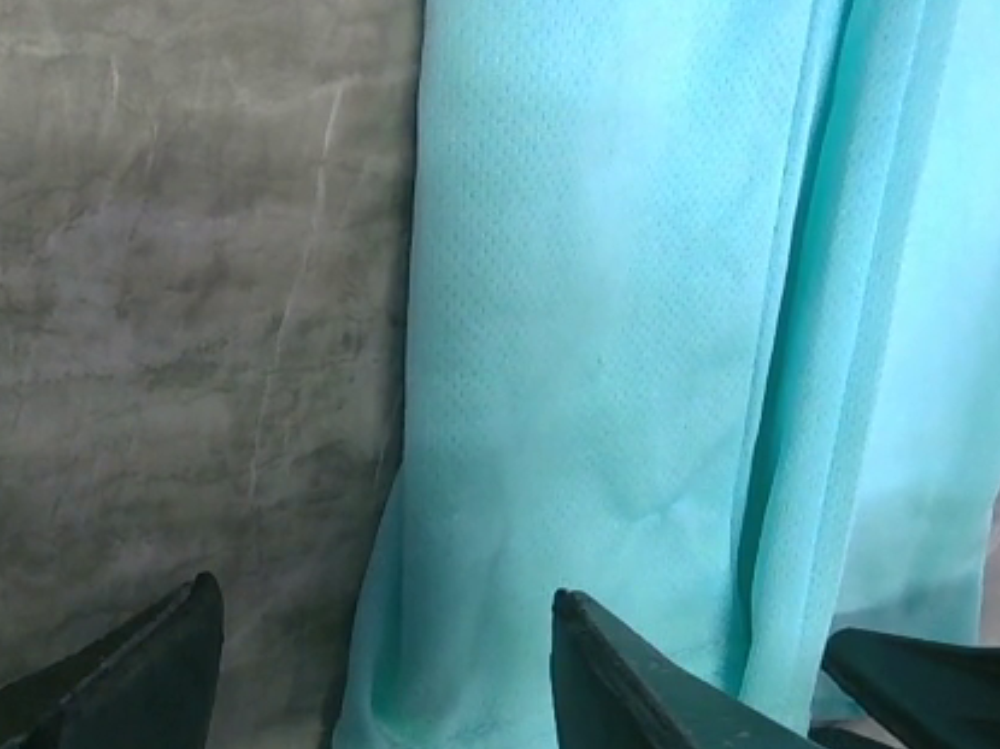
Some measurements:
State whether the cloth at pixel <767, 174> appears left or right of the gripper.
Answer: Right, no doubt.
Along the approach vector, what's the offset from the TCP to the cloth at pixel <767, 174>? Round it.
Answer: The cloth at pixel <767, 174> is 8 centimeters ahead.
